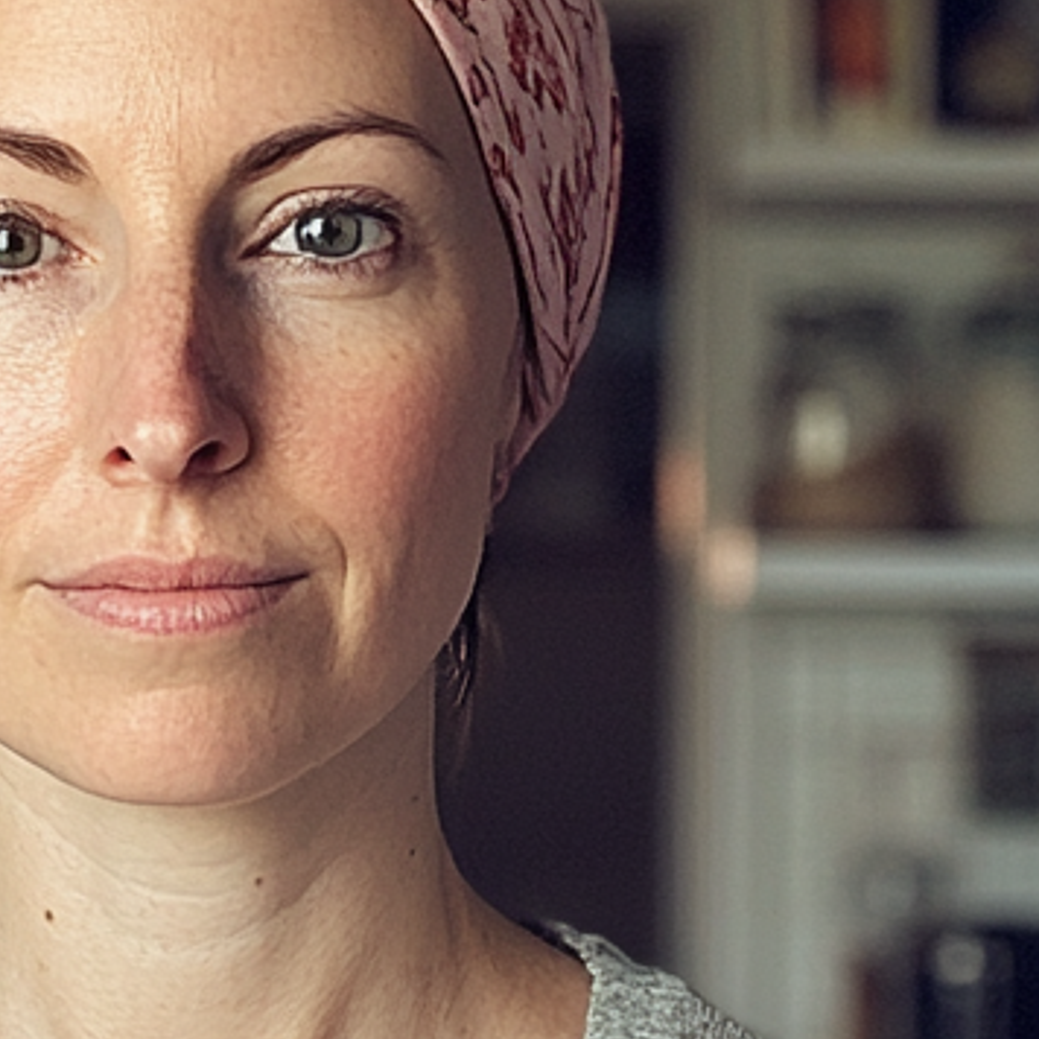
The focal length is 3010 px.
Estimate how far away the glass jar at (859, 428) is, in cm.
356.1
